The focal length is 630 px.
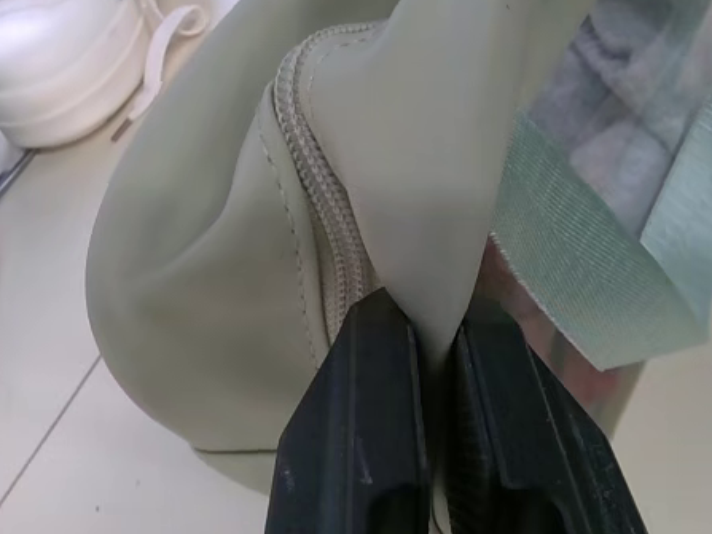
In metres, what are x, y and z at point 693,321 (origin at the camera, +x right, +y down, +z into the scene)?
(0.074, 0.012, 0.135)

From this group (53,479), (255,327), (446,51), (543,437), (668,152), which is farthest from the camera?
(53,479)

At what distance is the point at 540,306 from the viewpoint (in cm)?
11.1

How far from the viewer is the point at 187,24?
0.381 meters

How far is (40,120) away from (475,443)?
35.0 cm

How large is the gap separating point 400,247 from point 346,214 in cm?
1.5

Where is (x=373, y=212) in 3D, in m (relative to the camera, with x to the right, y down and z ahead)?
(0.002, -0.007, 0.084)

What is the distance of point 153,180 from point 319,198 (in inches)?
1.45

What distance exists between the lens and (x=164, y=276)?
0.109 metres

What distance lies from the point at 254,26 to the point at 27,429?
0.224 meters

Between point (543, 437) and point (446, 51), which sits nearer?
point (543, 437)

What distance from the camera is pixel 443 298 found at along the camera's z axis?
0.080 meters

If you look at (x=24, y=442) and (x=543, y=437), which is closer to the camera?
(x=543, y=437)

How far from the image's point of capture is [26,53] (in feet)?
1.082

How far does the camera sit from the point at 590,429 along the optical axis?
0.066 m

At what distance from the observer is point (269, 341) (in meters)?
0.114

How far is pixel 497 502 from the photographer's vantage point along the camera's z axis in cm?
6.1

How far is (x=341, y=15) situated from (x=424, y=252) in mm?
66

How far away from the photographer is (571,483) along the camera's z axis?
6.0 cm

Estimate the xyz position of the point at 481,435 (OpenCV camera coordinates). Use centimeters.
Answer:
(1.3, 1.7, 6.4)

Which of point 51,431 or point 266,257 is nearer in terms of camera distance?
point 266,257

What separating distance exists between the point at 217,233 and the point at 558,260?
0.058 metres

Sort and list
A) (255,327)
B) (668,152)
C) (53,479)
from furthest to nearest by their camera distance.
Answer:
(53,479) → (668,152) → (255,327)
